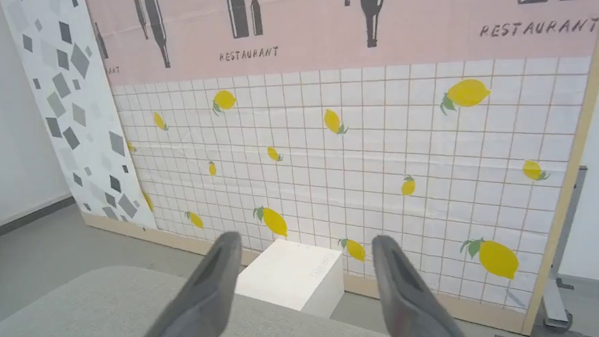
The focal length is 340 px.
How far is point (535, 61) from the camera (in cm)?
56.5
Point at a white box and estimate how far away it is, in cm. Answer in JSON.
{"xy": [293, 276], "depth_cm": 84.6}
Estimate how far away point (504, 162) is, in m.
0.651
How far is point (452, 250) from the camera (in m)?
0.775
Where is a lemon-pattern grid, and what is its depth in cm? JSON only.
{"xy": [345, 156], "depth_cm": 80.4}
